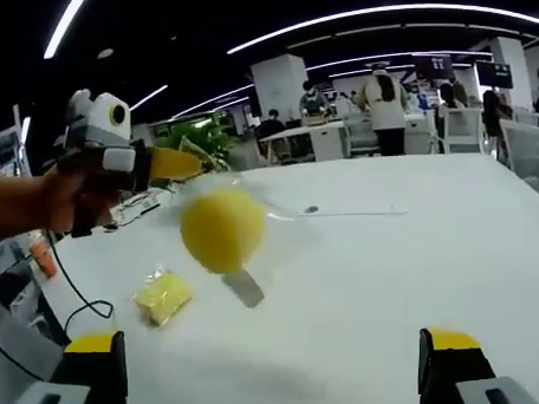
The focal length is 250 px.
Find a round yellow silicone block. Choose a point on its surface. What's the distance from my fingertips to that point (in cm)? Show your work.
Where the fingertips would meet: at (293, 326), depth ≈ 12.8 cm
Round yellow silicone block: at (225, 222), depth ≈ 20.8 cm
Ahead = object depth − fingertip depth = 20.8 − 12.8 = 8.0 cm
Right of the fingertips ≈ -5.1 cm
Down from the fingertips ≈ -5.8 cm
Total distance = √(ahead² + right² + down²) = √(8.0² + (-5.1)² + (-5.8)²) = 11.1 cm
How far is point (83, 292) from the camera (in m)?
0.534
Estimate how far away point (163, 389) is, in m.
0.251
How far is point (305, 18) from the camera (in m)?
2.921
